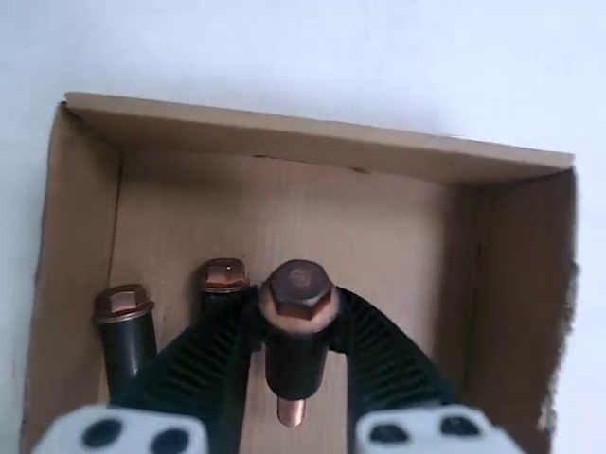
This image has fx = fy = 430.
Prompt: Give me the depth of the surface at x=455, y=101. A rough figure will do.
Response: It's about 19cm away.

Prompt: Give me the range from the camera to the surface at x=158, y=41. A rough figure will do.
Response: The camera is 17cm from the surface at x=158, y=41.

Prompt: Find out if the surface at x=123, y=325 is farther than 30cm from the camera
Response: No.

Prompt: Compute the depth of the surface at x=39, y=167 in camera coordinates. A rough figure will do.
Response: The surface at x=39, y=167 sits about 17cm away.

